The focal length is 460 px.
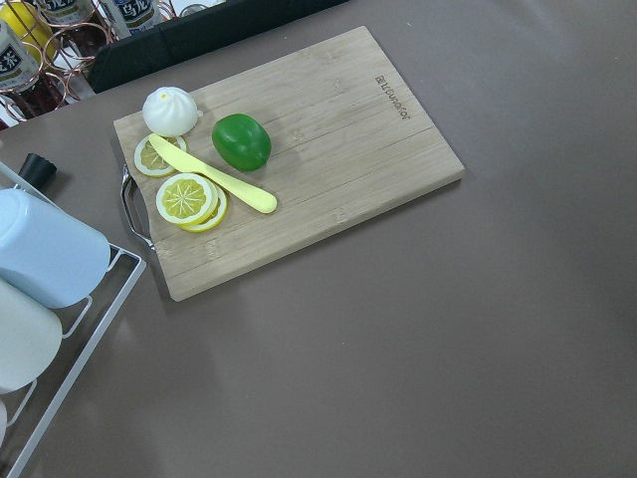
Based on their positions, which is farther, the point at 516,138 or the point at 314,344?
the point at 516,138

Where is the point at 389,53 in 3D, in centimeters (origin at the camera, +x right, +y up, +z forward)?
(8.9, 23.7, 58.3)

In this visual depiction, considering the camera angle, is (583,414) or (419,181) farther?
(419,181)

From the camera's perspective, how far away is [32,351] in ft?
1.149

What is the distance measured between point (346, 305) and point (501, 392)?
159mm

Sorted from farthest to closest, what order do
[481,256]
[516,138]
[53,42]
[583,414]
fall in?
[53,42]
[516,138]
[481,256]
[583,414]

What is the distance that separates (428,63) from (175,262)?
1.261ft

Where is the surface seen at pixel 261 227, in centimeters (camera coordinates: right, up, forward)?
(-6.0, 1.5, 47.8)

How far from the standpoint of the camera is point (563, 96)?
541mm

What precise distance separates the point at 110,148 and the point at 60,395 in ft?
0.913

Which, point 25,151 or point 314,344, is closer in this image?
point 314,344

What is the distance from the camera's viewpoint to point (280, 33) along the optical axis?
1.991 ft

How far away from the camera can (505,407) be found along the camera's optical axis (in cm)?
40.7

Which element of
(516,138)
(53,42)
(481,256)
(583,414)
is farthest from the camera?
(53,42)

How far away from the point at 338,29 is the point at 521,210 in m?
0.329

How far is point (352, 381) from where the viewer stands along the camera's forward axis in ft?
1.387

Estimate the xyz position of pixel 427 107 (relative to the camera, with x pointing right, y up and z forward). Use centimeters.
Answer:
(12.8, 15.9, 54.5)

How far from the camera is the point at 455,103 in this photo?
1.790 ft

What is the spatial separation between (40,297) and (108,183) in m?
0.193

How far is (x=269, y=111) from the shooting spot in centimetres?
54.1

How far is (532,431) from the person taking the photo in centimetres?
39.8

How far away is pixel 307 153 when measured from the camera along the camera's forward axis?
0.514 metres

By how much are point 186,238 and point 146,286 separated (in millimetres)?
63
